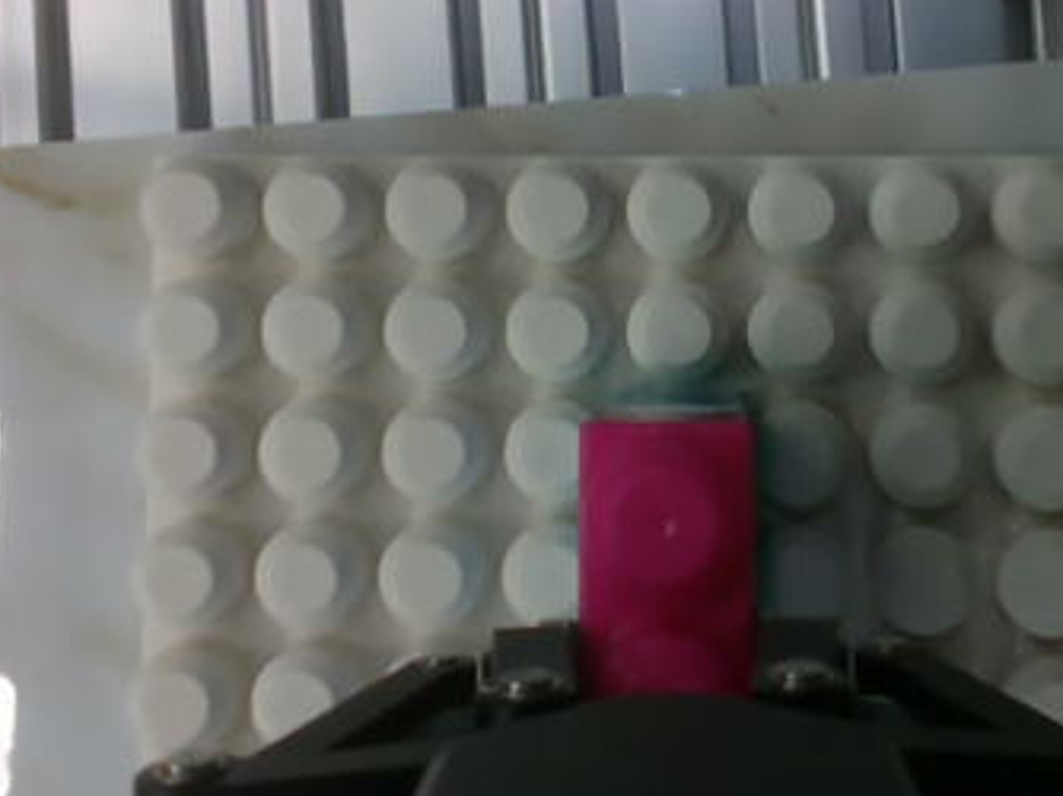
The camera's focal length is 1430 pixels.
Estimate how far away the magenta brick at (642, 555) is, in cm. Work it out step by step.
Actual span ≈ 2.8 cm
Opposite edges: (580, 555), (752, 555)
Apparent span = 752 − 580 = 172 px
Distance from the camera = focal length × actual span / apparent span = 1430 × 2.8 / 172 = 23.3 cm
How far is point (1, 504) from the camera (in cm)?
41.1
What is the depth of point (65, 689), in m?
0.408
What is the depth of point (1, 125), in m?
0.420
